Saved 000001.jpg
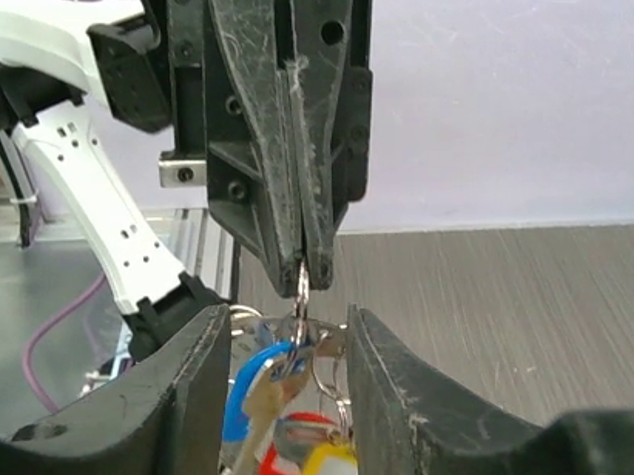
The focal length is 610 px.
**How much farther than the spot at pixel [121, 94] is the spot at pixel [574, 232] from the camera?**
approx. 51.3 cm

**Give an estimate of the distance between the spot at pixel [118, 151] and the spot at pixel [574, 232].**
approx. 64.2 cm

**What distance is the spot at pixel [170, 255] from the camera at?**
approx. 56.2 cm

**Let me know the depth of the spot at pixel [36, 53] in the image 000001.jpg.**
approx. 42.1 cm

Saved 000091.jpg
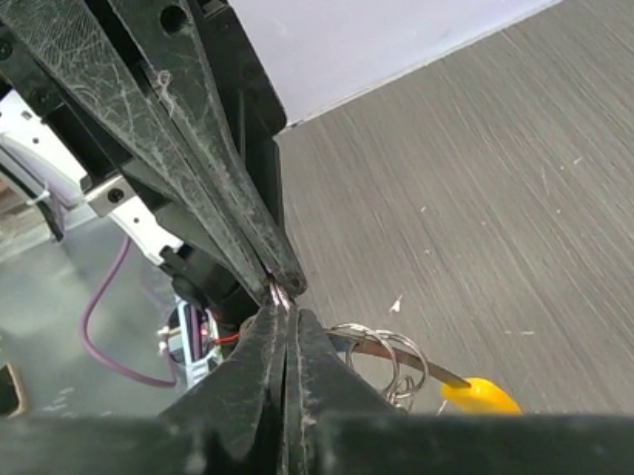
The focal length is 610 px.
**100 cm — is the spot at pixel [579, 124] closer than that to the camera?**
yes

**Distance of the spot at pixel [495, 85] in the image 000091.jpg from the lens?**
approx. 74.1 cm

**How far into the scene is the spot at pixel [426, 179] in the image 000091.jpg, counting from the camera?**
approx. 69.5 cm

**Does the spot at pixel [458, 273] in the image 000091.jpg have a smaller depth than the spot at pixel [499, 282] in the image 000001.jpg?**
yes

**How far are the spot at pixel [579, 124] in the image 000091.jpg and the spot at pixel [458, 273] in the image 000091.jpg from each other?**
approx. 22.1 cm

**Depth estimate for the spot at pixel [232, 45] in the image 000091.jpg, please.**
approx. 19.7 cm

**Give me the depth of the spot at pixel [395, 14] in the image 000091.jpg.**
approx. 80.9 cm

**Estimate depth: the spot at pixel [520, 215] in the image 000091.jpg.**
approx. 62.7 cm

